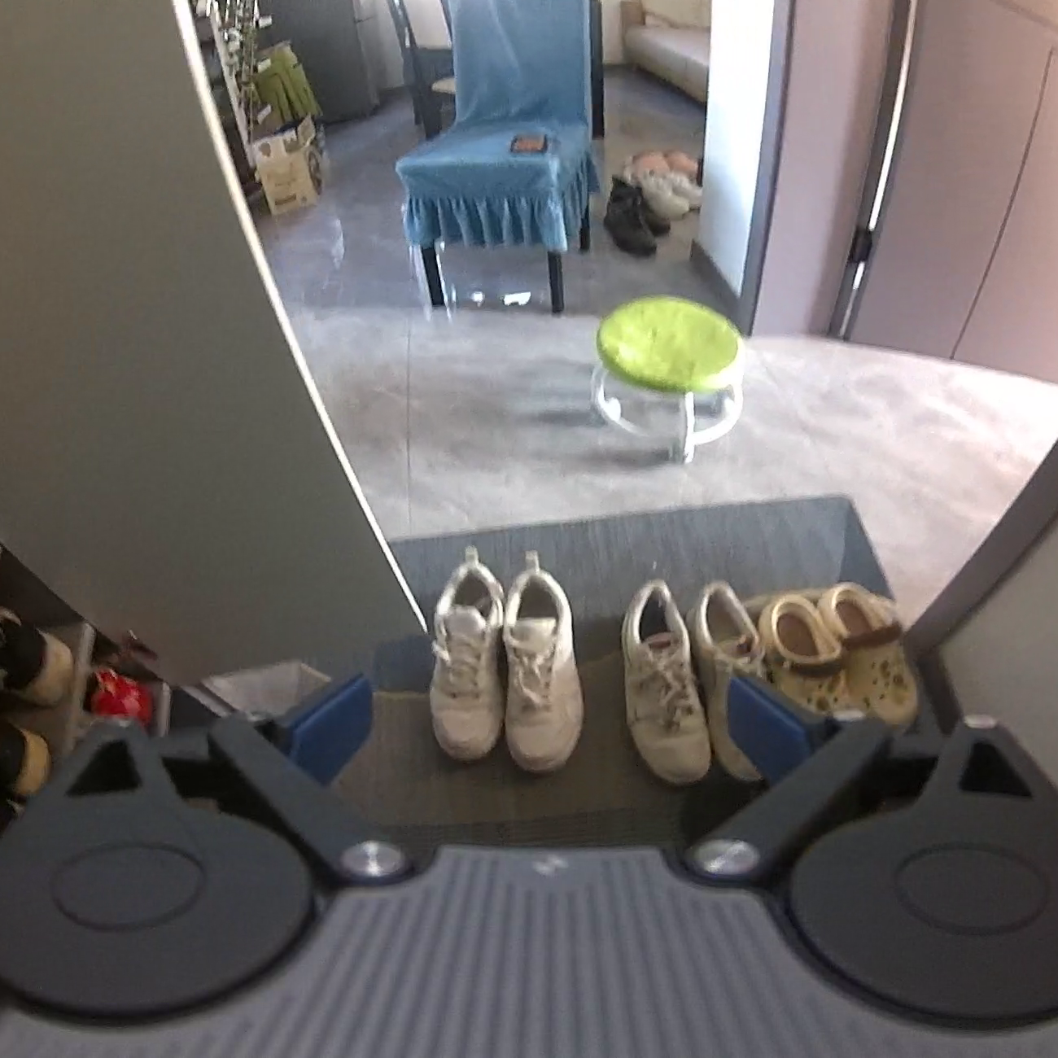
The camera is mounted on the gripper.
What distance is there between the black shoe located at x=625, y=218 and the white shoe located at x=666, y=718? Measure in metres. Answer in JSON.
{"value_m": 1.481}

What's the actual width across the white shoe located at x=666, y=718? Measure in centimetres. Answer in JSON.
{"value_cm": 9.3}

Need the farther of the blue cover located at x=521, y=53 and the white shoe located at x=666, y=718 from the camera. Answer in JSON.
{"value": "blue cover"}

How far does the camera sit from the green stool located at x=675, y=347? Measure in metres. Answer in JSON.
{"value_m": 1.039}

